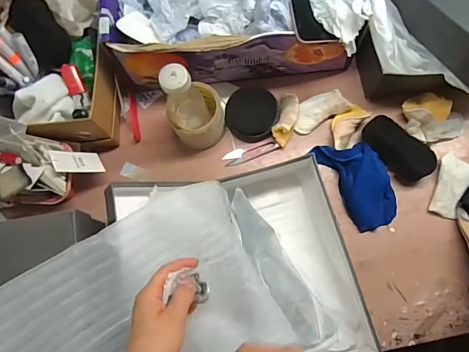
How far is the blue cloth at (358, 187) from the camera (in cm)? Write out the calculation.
Edges: (324, 146), (376, 230)
Actual size ~ 16.4 cm
Apparent size = sqrt((376 - 324)**2 + (230 - 146)**2) = 99 px
Focal length ~ 380 px
Depth = focal length * actual size / apparent size = 380 * 16.4 / 99 = 62.9 cm
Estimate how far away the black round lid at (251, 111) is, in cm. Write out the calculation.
Edges: (251, 85), (251, 143)
Actual size ~ 10.3 cm
Apparent size = 143 - 85 = 58 px
Depth = focal length * actual size / apparent size = 380 * 10.3 / 58 = 67.5 cm
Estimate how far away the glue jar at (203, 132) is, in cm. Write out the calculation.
Edges: (196, 82), (196, 150)
Actual size ~ 11.3 cm
Apparent size = 150 - 82 = 68 px
Depth = focal length * actual size / apparent size = 380 * 11.3 / 68 = 63.1 cm
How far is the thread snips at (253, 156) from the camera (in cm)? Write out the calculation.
Edges: (225, 163), (279, 145)
Actual size ~ 9.9 cm
Apparent size = sqrt((279 - 225)**2 + (163 - 145)**2) = 57 px
Depth = focal length * actual size / apparent size = 380 * 9.9 / 57 = 66.0 cm
